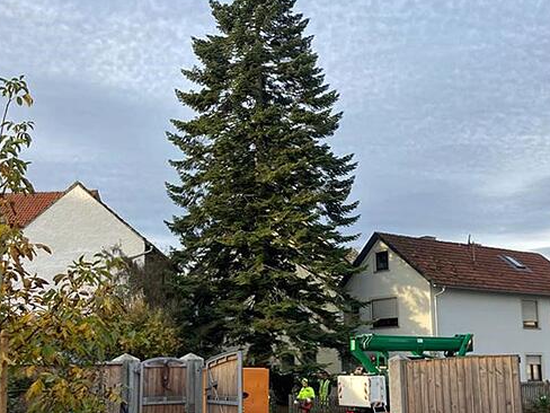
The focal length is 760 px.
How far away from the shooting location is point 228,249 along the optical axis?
29882mm

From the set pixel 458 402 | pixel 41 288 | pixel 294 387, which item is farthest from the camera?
pixel 294 387

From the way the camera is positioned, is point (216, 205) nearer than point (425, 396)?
No

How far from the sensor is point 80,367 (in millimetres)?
6764

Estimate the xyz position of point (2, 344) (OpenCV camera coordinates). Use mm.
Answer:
(-2095, 1063, 5893)

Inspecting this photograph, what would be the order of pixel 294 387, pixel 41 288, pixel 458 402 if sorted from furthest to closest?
pixel 294 387, pixel 458 402, pixel 41 288

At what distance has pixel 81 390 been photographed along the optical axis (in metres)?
6.19

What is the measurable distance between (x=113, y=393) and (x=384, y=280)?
28.3 metres

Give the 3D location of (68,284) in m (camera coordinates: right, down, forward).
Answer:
(-1.80, 0.68, 6.66)

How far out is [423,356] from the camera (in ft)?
82.8

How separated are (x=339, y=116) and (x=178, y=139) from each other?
6.72 metres

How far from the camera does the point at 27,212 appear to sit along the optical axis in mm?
34879

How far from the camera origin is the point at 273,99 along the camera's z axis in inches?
1247

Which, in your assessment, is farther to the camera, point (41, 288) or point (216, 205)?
point (216, 205)

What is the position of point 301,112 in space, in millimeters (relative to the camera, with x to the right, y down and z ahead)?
(1055, -3739, 30282)

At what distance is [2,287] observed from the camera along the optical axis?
20.1 feet

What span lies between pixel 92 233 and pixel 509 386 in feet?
66.5

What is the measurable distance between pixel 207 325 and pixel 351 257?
50.1ft

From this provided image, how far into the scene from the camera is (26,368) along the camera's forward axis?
5950 mm

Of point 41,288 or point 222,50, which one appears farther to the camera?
point 222,50

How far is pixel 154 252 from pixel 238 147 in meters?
5.79

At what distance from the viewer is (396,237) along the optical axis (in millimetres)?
35258

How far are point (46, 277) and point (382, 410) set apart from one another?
1583 centimetres
